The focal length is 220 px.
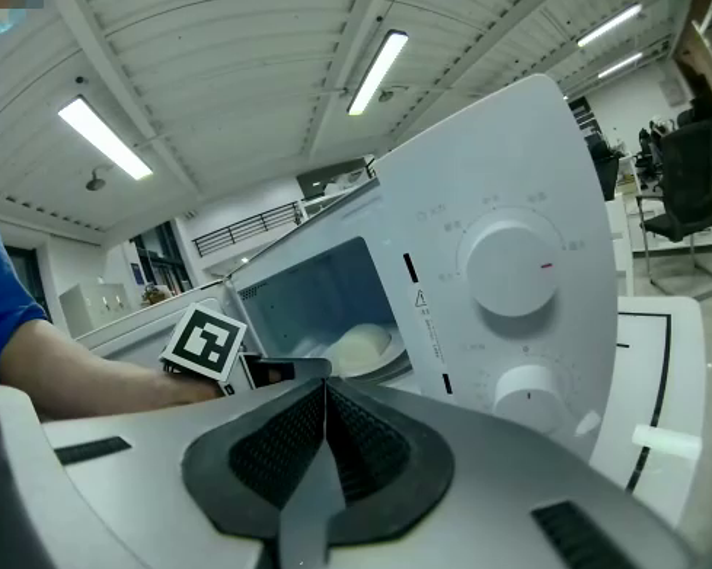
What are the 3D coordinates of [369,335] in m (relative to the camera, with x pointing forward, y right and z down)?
(0.326, 0.020, 0.076)

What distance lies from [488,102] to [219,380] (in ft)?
0.870

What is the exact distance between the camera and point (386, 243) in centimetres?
16.0

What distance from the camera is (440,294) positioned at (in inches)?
4.87

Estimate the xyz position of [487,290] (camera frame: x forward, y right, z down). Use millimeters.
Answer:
(90, 57, 3)

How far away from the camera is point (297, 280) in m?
0.465

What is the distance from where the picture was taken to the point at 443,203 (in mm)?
100

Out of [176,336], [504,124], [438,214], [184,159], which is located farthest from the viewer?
[184,159]

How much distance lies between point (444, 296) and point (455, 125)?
8.6cm

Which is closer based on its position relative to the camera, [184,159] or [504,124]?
[504,124]

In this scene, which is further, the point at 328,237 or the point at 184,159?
the point at 184,159

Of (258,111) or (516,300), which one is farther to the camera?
(258,111)

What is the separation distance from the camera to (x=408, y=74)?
226.7 cm

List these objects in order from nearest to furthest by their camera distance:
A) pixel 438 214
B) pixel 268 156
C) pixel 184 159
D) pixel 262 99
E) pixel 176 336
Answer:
pixel 438 214, pixel 176 336, pixel 262 99, pixel 184 159, pixel 268 156

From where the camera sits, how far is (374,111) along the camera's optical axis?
2946mm

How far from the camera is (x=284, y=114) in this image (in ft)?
7.272

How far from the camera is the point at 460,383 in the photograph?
5.54 inches

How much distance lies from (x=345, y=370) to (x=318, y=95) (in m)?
2.848

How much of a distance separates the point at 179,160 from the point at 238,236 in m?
2.323

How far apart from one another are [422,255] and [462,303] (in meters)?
0.033

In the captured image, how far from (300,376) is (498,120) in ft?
0.915

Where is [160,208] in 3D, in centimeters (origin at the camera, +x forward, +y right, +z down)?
(253.1, -303.3, -117.5)

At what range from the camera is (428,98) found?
114.82 inches
